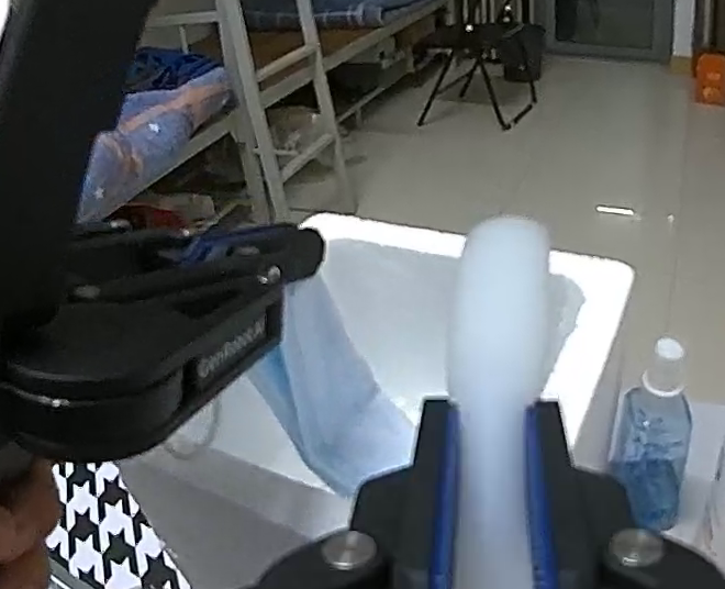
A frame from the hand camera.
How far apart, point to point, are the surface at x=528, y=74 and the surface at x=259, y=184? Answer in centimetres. The 3D distance between the surface at x=528, y=74 and the surface at x=259, y=184 comes to 163 centimetres.
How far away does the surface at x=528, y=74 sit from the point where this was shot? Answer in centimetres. From the viewpoint of this photo, the surface at x=528, y=74 is 309 centimetres away.
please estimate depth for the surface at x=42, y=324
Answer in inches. In this image, the depth of the surface at x=42, y=324 is roughly 5 inches.
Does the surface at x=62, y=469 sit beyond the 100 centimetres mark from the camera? No
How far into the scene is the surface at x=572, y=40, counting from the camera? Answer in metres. The surface at x=572, y=40 lies at roughly 3.58 metres from the camera.
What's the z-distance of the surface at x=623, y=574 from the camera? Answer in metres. The distance between the lens and the surface at x=623, y=574 is 0.07 metres.
